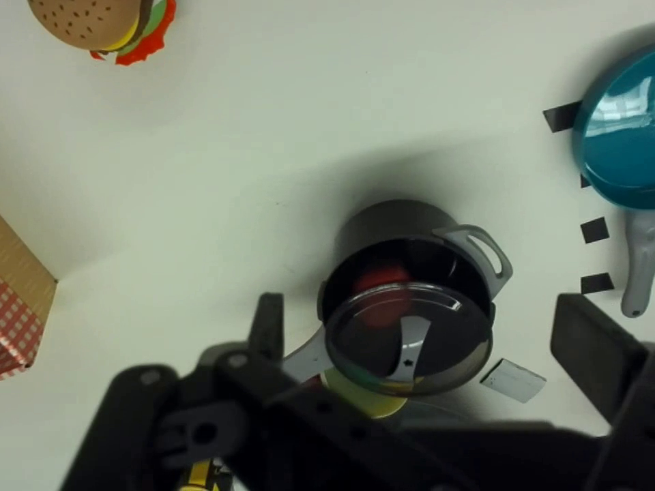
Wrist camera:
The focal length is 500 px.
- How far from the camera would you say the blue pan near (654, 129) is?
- 35.7 centimeters
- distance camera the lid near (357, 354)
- 35.0 centimeters
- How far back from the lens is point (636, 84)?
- 34.1 centimeters
